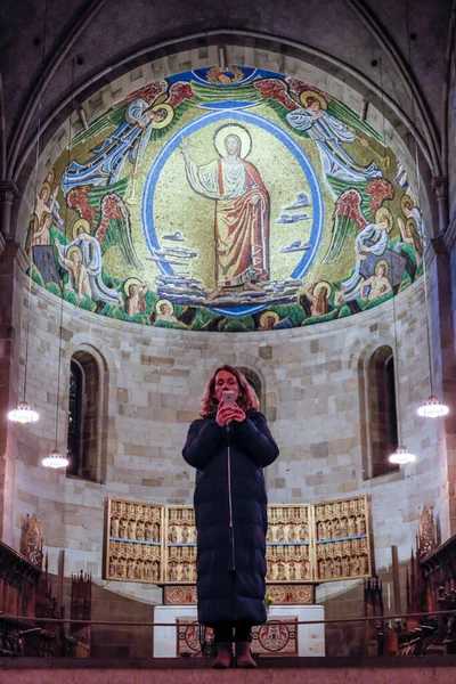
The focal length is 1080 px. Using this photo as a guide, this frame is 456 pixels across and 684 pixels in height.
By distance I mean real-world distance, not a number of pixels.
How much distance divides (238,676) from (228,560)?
720mm

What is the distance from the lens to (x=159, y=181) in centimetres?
2300

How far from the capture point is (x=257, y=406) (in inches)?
291

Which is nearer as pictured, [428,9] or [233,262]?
[428,9]

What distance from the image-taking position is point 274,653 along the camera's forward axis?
64.0ft

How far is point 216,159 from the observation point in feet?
75.8

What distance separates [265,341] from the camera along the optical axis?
2295 centimetres

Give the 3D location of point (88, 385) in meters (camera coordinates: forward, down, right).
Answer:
(22.17, 0.90, -2.87)

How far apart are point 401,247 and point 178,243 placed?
4919 millimetres

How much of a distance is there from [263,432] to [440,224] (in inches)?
496

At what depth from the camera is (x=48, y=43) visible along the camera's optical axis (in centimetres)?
1942

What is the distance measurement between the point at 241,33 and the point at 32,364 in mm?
7323

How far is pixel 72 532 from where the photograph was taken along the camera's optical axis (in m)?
20.5

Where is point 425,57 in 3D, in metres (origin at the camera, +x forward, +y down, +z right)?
(19.08, -5.03, 3.50)

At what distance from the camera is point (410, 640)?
13.9 metres

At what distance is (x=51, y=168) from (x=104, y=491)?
6386 mm

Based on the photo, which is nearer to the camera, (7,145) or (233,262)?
(7,145)

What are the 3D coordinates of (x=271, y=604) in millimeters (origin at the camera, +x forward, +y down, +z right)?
(20141, 4904, 819)

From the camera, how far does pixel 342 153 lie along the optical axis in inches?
867

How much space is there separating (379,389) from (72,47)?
8.93m

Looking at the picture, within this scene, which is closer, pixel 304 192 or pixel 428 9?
pixel 428 9
